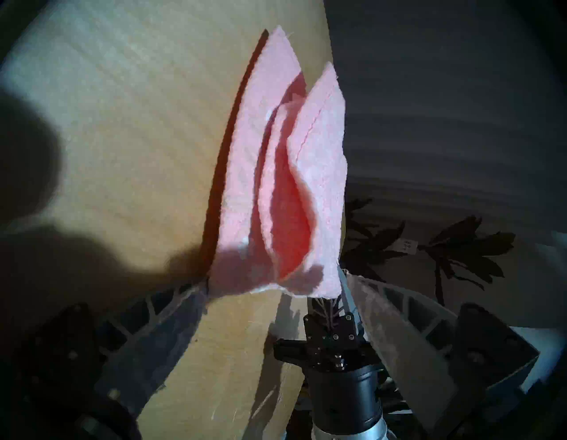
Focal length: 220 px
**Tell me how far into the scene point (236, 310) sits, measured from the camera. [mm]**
approx. 153 mm

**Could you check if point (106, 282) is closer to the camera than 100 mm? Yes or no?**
yes

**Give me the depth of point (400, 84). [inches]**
approx. 27.2 in

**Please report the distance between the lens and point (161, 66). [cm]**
approx. 7.2 cm

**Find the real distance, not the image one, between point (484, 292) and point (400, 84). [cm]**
approx. 112.1 cm

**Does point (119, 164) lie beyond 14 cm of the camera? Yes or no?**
no

